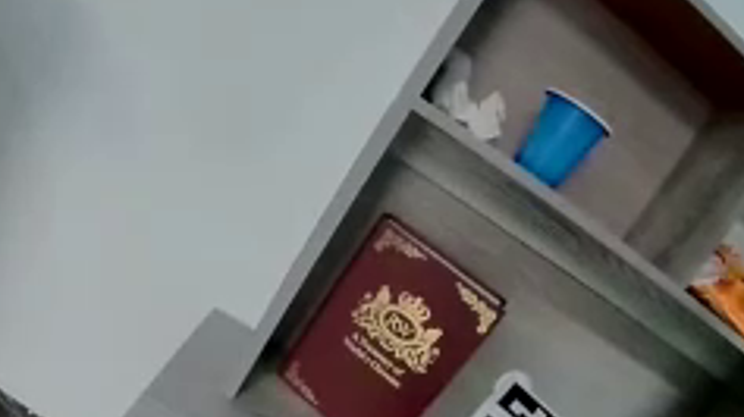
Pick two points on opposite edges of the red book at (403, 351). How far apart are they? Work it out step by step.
True size: about 16.3 cm
Edges: (325, 291), (447, 385)
Apparent size = sqrt((447 - 325)^2 + (385 - 291)^2) = 154 px
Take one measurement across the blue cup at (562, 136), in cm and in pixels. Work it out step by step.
True size: about 8.0 cm
Edges: (535, 178), (583, 105)
Apparent size = sqrt((583 - 535)^2 + (178 - 105)^2) = 87 px
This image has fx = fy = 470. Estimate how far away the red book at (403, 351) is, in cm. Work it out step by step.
Depth = focal length * true size / apparent size = 470 * 16.3 / 154 = 49.7 cm
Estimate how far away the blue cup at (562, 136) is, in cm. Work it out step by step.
Depth = focal length * true size / apparent size = 470 * 8.0 / 87 = 43.2 cm
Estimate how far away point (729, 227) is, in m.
0.401
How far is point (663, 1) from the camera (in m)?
0.371
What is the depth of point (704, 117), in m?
0.499
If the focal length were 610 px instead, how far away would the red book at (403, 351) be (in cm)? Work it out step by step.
Depth = focal length * true size / apparent size = 610 * 16.3 / 154 = 64.6 cm
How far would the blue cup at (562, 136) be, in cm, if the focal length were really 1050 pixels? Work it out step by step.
Depth = focal length * true size / apparent size = 1050 * 8.0 / 87 = 96.6 cm
